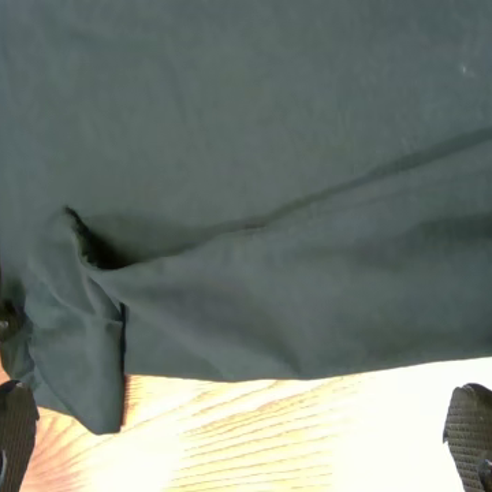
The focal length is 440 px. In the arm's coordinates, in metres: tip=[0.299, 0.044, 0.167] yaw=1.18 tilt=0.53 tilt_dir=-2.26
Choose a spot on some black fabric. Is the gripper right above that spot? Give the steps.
Black fabric: pixel (291, 189)
Going straight down, the gripper lands at: (398, 232)
Error right in the image ≈ -0.065 m
Error up in the image ≈ 0.018 m
Image right, in the arm's axes = (cos(yaw), sin(yaw)) = (cos(1.18), sin(1.18)) = (0.381, 0.925)
Image up, in the arm's axes = (-sin(yaw), cos(yaw)) = (-0.925, 0.381)
Move = error right × image right + error up × image up = -0.065 × (0.381, 0.925) + 0.018 × (-0.925, 0.381) = (-0.041, -0.053) m
Target = tip + move = (0.299, 0.044) + (-0.041, -0.053) = (0.258, -0.009) m
Distance to move = √((-0.041)² + (-0.053)²) = 0.067 m
Lined up (within 0.02 m)? 0.067 ≥ 0.02, so no
